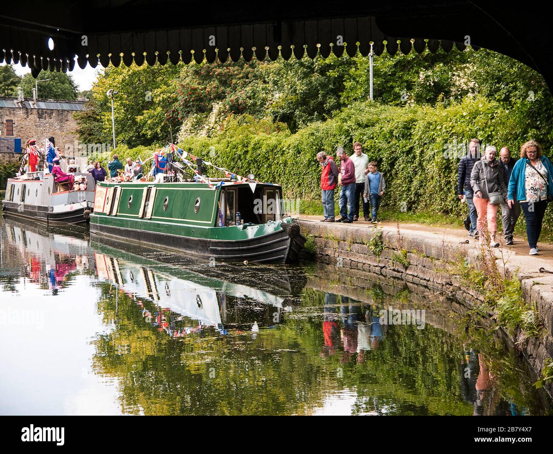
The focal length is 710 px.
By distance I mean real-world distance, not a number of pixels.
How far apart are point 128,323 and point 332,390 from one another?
3.69 m

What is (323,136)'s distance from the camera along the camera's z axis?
17531 millimetres

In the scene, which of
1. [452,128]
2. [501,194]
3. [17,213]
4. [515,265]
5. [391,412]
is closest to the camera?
[391,412]

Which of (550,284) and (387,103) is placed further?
(387,103)

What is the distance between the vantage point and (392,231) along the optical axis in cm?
1208

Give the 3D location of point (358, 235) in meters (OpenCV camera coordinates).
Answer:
(1.49, 0.16, 12.98)

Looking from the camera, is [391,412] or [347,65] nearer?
[391,412]

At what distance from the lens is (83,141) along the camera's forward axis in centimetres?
4797

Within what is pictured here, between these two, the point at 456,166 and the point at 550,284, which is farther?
the point at 456,166

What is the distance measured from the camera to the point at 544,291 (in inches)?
244

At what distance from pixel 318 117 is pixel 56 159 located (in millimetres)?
9849

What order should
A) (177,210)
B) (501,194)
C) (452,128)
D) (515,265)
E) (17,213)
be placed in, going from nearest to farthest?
(515,265)
(501,194)
(452,128)
(177,210)
(17,213)

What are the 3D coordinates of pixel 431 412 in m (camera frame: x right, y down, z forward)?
(1.23, 1.47, 5.64)

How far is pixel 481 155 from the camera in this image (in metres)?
11.6

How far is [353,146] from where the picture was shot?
15.1 meters

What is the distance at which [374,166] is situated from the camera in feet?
47.4

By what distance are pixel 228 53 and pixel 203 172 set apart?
768 inches

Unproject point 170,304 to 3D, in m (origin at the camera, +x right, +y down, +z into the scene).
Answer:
(-1.52, 1.11, 10.21)

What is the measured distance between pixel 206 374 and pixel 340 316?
2.95 metres

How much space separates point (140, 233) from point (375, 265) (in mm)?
7905

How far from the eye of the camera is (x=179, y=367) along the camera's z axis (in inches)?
274

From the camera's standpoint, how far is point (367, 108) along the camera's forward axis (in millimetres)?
17172

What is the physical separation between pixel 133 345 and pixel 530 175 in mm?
5240
